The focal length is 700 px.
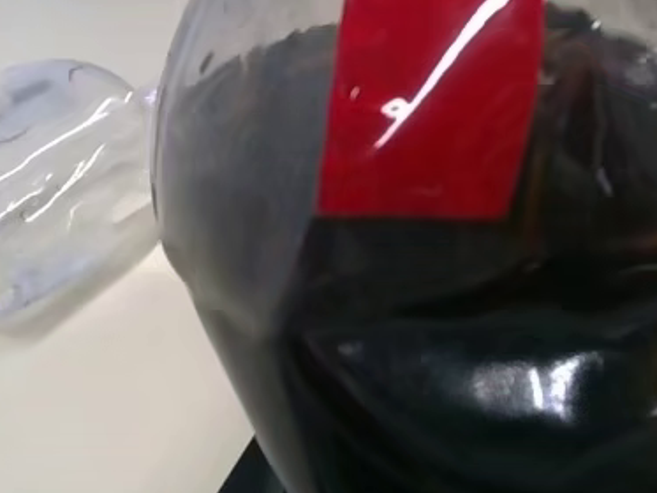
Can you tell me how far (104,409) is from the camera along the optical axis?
0.661 feet

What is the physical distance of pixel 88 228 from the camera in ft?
0.78

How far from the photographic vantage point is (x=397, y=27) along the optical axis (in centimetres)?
8.1

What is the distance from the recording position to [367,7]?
0.267 feet

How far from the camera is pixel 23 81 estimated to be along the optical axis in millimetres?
239

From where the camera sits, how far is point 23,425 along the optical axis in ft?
0.65

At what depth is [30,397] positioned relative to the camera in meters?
0.21

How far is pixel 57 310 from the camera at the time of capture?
0.24 meters
